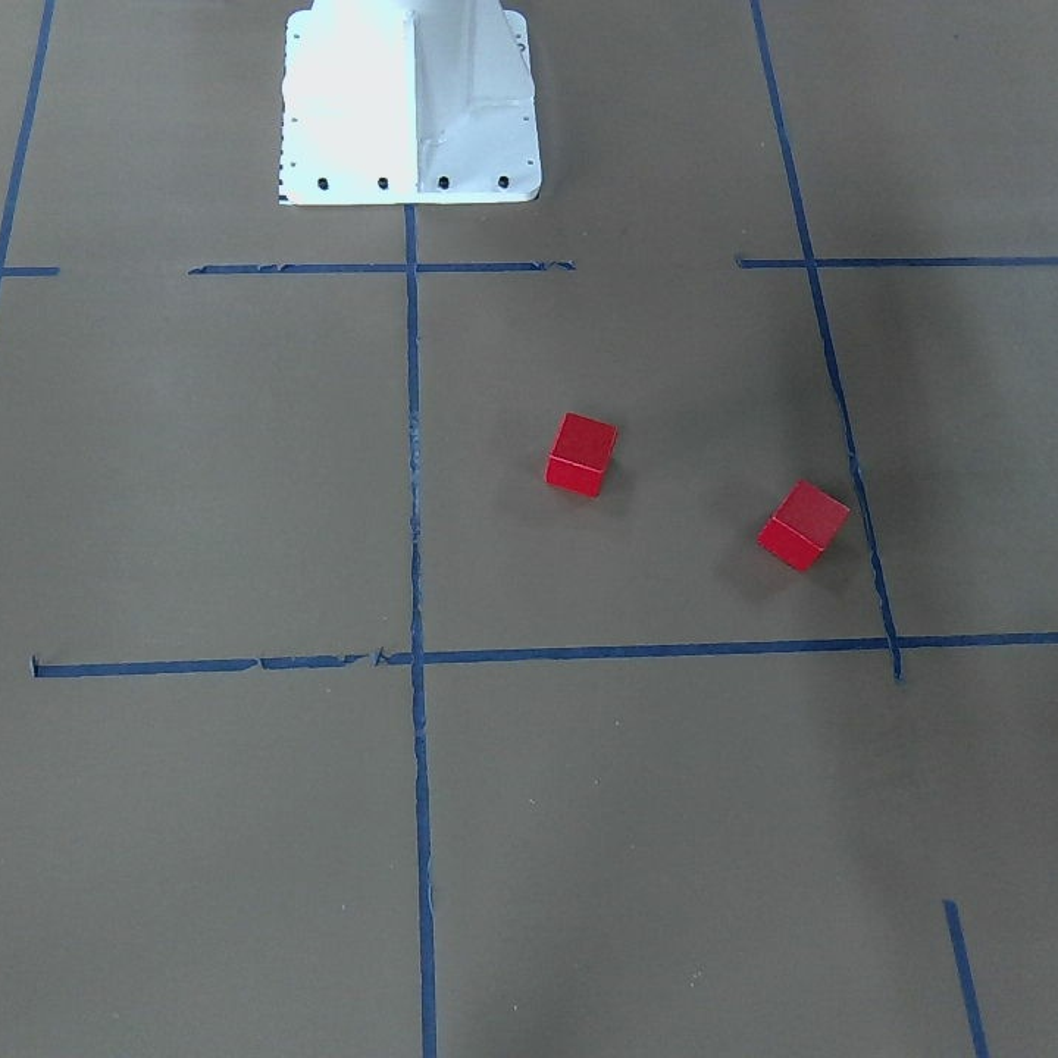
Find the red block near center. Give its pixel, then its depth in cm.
(581, 456), 86.2 cm
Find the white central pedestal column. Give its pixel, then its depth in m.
(384, 100), 1.002 m
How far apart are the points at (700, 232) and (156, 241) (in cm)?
54.4
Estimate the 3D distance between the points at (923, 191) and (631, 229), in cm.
31.7
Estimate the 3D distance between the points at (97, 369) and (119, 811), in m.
0.404
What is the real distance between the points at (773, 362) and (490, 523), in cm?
32.3
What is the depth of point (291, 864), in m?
0.768
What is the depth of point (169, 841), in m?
0.769
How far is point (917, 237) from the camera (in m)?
1.040
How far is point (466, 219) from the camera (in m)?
1.024
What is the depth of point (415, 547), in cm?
87.6
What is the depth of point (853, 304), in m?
1.010
